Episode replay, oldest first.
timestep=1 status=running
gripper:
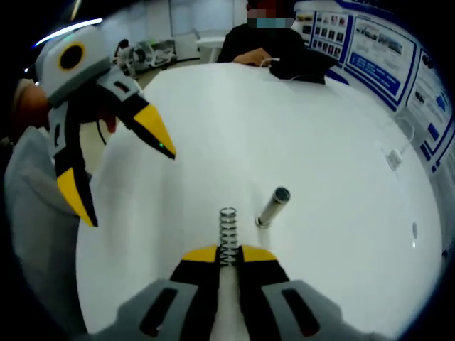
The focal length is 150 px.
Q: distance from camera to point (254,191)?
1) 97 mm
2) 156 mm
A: 2
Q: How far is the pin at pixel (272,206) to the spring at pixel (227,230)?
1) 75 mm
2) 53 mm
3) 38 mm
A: 2
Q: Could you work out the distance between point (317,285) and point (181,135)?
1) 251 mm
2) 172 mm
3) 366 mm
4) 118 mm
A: 1
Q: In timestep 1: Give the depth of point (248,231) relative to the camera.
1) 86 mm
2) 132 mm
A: 2
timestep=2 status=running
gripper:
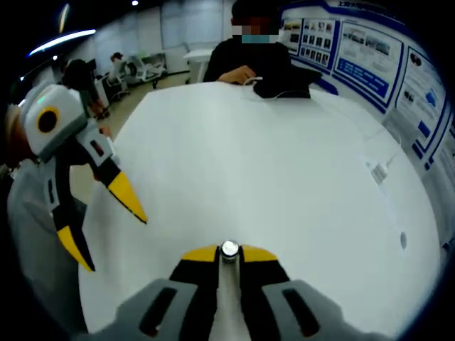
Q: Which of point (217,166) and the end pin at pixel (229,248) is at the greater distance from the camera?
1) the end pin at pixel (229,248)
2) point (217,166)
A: 2
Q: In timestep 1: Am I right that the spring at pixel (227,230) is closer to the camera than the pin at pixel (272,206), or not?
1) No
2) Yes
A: 1
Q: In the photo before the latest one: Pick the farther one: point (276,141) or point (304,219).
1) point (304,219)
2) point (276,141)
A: 2
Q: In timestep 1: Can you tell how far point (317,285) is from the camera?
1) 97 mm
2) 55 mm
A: 1
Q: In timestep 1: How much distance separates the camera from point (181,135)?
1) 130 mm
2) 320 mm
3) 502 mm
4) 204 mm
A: 4
